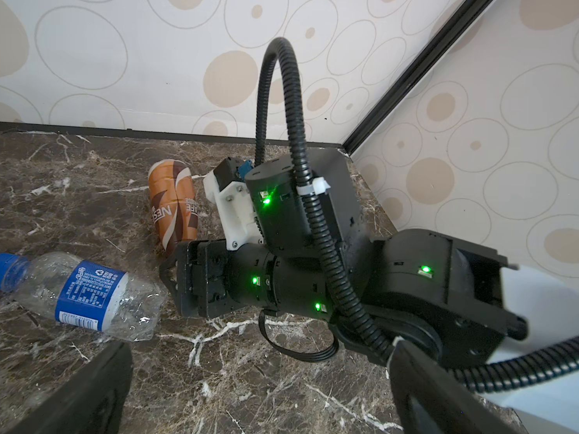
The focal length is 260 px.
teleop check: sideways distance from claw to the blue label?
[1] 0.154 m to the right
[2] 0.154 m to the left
[2] 0.154 m to the left
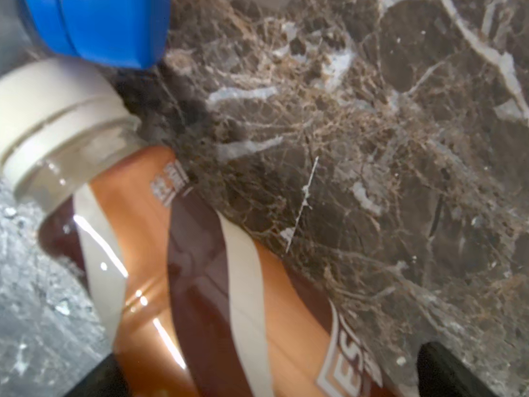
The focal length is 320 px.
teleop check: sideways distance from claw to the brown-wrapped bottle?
0.003 m to the left
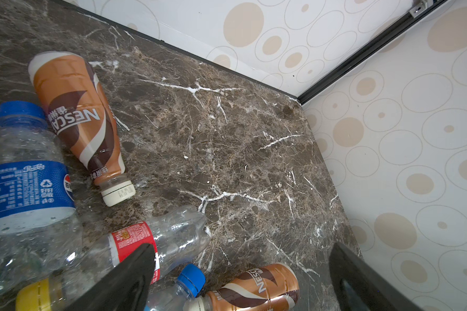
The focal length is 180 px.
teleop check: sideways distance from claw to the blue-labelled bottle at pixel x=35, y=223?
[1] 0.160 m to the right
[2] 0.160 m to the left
[2] 0.160 m to the left
